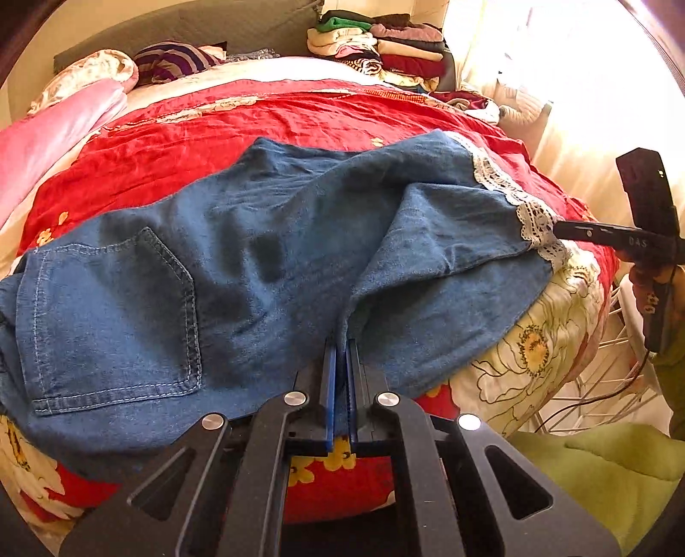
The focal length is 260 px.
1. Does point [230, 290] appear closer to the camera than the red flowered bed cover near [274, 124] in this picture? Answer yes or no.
Yes
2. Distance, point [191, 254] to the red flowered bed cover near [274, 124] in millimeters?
257
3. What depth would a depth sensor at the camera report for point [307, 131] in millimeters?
290
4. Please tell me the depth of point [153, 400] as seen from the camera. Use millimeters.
93
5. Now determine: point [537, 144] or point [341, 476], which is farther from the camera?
point [537, 144]
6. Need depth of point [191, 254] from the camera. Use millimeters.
130
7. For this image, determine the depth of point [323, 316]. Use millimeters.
138
